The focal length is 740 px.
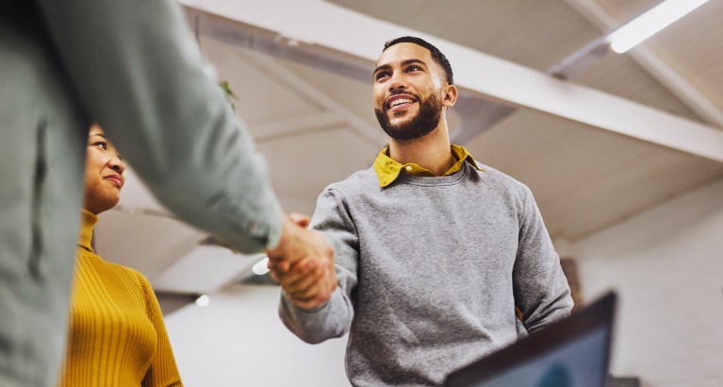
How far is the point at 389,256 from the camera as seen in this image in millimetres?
1391

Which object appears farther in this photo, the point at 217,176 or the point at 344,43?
the point at 344,43

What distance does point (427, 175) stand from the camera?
5.12 feet

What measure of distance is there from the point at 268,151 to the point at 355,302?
508 centimetres

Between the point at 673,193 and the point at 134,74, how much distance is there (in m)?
6.29

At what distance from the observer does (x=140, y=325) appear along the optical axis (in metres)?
1.63

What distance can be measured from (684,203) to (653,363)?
1.35 m

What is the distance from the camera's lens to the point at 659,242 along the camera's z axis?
20.3 feet

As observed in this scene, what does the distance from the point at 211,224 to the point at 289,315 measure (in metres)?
0.50

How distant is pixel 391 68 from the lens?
5.37ft

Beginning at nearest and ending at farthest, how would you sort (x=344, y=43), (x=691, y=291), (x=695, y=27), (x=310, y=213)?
(x=344, y=43) < (x=695, y=27) < (x=691, y=291) < (x=310, y=213)

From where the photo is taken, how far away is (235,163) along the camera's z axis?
0.61m

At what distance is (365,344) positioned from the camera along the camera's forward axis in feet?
4.42

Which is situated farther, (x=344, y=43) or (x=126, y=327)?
(x=344, y=43)

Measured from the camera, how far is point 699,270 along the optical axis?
5.86m

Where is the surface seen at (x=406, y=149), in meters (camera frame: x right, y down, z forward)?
(0.10, -0.09, 1.59)

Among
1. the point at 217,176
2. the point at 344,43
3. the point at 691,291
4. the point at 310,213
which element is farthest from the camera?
the point at 310,213

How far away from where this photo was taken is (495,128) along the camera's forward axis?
602cm

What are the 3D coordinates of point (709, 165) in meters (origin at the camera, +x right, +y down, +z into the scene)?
(2.77, -0.22, 5.86)

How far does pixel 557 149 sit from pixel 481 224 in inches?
188

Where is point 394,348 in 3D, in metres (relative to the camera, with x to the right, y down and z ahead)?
(0.06, 0.28, 1.32)

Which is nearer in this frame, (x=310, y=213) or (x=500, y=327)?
(x=500, y=327)

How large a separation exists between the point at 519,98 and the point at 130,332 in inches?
136
